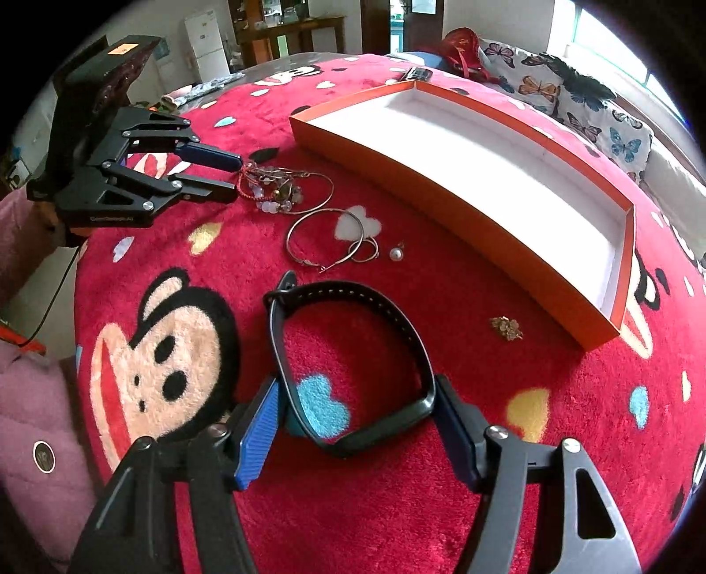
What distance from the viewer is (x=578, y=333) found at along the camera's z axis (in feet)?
0.382

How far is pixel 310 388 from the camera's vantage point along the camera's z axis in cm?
12.3

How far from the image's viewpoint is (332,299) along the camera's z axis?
0.472 feet

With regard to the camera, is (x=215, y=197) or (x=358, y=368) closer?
(x=358, y=368)

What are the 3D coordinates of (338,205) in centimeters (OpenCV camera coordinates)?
(-1.1, -6.9, 17.9)

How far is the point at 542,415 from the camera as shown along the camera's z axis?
108 mm

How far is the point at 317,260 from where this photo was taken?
0.519 ft

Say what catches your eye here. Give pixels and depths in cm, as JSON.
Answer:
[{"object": "black wristband", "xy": [348, 353], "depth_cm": 13.1}, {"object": "red blanket", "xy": [441, 507], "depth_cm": 9.3}, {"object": "orange tray", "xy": [441, 186], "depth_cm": 13.8}]

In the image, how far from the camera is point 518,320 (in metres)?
0.133

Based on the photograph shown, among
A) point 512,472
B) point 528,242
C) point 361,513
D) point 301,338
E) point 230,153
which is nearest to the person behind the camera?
point 512,472

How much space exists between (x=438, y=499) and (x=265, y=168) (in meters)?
0.260

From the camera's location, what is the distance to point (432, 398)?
10.1cm

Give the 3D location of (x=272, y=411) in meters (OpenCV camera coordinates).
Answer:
(-0.033, 0.042, 0.099)

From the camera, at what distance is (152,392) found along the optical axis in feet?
0.402

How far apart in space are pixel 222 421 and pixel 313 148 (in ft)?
0.730

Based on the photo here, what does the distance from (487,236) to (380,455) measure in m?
0.126

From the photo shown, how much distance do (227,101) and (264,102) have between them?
0.336 ft

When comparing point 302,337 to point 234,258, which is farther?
point 234,258
